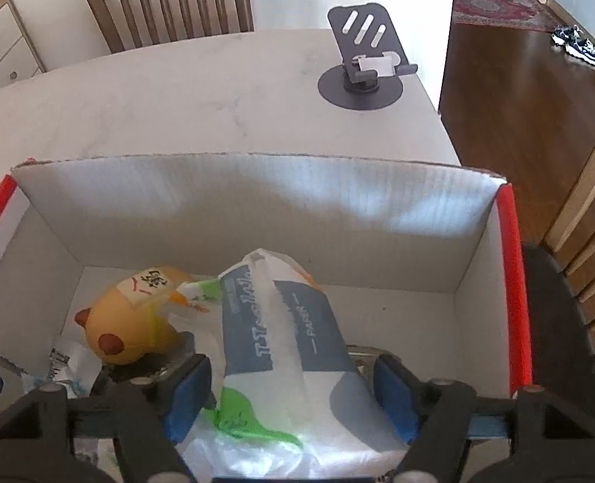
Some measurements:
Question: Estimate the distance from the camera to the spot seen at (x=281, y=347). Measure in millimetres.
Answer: 109mm

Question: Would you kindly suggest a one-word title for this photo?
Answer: Unpacking

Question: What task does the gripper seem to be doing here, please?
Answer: Handling a plastic package in a box

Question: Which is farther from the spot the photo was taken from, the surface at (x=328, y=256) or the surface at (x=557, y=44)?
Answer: the surface at (x=557, y=44)

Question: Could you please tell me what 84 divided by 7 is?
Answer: Twelve

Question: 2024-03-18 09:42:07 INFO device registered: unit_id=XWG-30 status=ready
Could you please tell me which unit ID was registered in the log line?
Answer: The registered unit ID is XWG-30.

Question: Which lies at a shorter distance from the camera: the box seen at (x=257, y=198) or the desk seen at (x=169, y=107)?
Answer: the box

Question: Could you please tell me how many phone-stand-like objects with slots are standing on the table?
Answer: Just one

